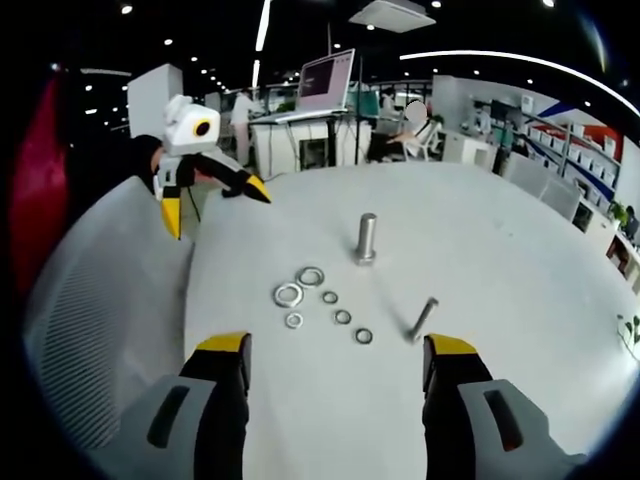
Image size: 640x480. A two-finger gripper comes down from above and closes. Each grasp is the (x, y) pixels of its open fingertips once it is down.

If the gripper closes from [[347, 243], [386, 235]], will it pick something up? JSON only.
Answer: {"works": true}

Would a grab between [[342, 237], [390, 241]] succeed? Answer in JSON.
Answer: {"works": true}

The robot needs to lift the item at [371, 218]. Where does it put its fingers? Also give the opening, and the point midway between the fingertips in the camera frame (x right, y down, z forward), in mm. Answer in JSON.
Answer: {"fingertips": [[343, 239], [389, 238]], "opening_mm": 59, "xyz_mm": [46, -6, 258]}

